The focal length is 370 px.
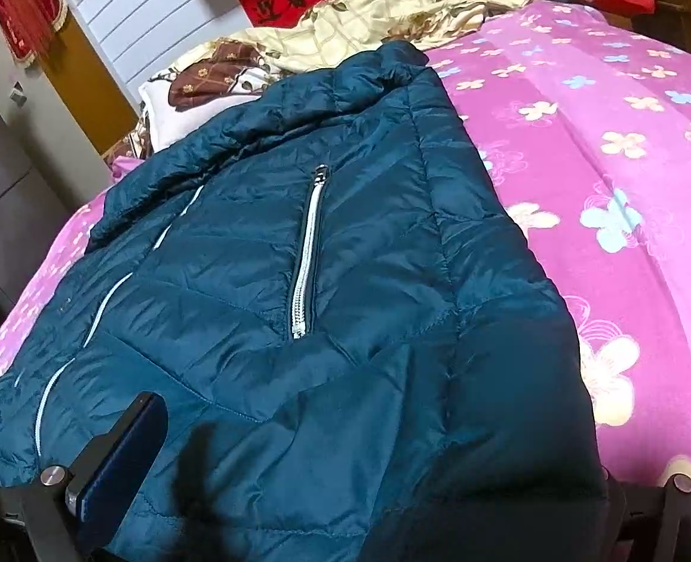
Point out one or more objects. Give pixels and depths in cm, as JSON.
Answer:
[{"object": "brown patterned pillow", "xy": [218, 75], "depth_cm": 82.9}, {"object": "jacket", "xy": [313, 284], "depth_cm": 17.0}, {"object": "rumpled yellow checked blanket", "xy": [344, 27], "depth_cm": 91.3}, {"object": "bedspread", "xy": [612, 118], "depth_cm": 21.0}]

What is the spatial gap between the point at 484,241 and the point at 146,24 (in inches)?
61.86

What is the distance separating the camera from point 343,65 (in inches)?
14.87

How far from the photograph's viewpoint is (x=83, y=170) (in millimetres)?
1508

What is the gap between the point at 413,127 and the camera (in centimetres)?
24.1

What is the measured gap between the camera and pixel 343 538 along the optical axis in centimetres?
8.6

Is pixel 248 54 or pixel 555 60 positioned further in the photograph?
pixel 248 54

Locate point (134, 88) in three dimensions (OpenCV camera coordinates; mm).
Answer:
(-880, -832, 1227)

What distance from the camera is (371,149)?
256 mm

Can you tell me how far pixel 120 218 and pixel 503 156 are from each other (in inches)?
17.83

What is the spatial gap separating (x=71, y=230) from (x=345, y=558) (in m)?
1.074

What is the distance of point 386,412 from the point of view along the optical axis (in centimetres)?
10.7

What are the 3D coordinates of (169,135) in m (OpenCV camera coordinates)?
(-0.472, -0.404, 0.872)

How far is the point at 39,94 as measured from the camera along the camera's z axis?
1194 mm

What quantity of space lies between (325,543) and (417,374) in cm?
6.0

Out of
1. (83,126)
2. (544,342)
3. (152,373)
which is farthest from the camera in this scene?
(83,126)

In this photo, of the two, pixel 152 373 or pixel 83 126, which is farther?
pixel 83 126

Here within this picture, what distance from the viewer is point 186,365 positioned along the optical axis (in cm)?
15.7
